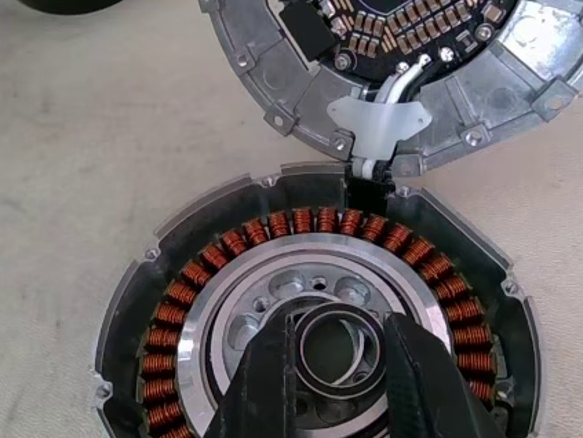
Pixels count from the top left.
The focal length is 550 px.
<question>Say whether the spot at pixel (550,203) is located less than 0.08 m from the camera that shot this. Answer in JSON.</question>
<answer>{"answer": false}</answer>
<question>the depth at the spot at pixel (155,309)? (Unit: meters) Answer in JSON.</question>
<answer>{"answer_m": 0.11}</answer>
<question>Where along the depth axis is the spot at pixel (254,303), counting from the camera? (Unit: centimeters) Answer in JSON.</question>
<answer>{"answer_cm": 11}</answer>
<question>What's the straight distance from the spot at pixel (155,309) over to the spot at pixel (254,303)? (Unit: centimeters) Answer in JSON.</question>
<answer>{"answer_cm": 2}</answer>
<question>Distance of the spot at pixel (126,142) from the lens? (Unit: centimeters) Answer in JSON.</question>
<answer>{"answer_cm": 19}</answer>
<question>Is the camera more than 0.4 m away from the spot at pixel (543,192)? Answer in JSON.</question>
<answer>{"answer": false}</answer>
